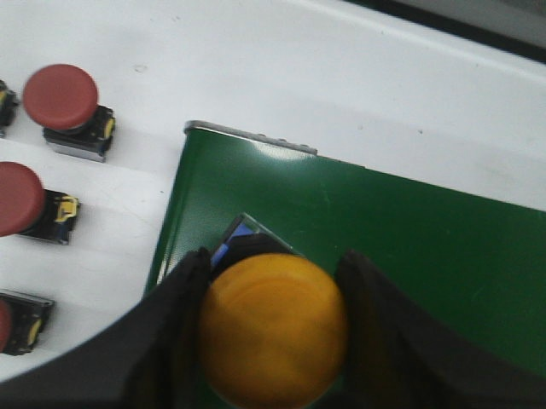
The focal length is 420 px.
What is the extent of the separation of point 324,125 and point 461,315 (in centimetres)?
16.9

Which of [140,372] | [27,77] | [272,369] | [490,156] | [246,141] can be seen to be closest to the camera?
[140,372]

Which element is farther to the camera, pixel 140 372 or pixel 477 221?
pixel 477 221

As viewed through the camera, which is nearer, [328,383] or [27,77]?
[328,383]

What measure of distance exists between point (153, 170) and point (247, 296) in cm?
21.7

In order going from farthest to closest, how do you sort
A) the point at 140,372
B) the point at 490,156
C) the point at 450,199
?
1. the point at 490,156
2. the point at 450,199
3. the point at 140,372

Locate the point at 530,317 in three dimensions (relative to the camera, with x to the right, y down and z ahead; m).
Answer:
(0.159, 0.082, 0.262)

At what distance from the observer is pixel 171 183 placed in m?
0.303

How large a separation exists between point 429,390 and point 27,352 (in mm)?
240

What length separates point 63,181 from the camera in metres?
0.288

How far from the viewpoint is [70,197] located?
0.250 meters

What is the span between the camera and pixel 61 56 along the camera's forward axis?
0.309 metres

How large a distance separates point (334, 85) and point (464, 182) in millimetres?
137

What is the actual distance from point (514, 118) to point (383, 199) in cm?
20.6

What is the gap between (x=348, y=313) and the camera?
0.363 ft

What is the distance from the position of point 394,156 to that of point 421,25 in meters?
0.133

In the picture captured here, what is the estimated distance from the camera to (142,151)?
0.304 metres

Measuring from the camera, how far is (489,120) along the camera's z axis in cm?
37.6

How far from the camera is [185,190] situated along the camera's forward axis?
23.6 cm

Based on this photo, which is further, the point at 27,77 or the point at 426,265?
the point at 27,77

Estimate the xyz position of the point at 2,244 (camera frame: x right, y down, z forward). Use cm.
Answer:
(-17.4, 3.8, 27.1)

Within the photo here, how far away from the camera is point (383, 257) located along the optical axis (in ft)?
0.824

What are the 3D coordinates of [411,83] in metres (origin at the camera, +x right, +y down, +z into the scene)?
(0.121, -0.090, 0.368)
